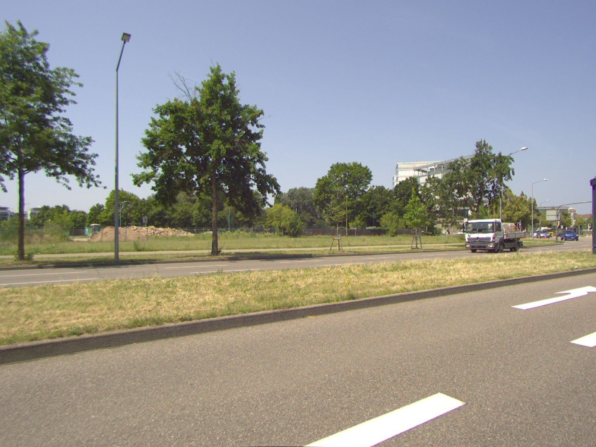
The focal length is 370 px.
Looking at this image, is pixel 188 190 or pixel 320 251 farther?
pixel 320 251

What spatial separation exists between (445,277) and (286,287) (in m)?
4.35

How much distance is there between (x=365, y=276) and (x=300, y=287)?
8.22ft

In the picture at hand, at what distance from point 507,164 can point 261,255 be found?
2936 centimetres

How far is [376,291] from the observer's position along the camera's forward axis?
7438mm

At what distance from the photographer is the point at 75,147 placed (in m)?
17.3

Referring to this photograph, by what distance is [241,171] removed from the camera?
22.2m

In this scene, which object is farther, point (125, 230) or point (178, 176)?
point (125, 230)

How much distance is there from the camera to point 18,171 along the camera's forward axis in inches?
623

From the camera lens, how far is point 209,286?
764cm

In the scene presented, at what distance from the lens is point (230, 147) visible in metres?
21.0

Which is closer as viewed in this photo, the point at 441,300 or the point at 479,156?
the point at 441,300

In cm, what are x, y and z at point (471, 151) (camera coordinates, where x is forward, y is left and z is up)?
(3915, -1794, 719)

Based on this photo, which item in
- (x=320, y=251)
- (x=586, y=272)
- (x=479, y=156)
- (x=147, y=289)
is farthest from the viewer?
(x=479, y=156)

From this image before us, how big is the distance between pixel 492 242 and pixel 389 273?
75.9 ft

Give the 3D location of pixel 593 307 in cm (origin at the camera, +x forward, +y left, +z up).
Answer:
(737, -569, -156)

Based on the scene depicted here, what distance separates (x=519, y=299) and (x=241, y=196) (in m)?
18.4

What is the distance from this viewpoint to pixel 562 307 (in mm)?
7286

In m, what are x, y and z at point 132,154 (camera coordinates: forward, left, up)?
(19.65, 9.04, 3.64)

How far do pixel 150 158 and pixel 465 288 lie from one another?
16966mm

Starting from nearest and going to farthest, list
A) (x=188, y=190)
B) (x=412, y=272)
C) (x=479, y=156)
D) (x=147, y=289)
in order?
(x=147, y=289) < (x=412, y=272) < (x=188, y=190) < (x=479, y=156)

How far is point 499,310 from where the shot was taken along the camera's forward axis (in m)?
6.91

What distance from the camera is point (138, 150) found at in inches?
778
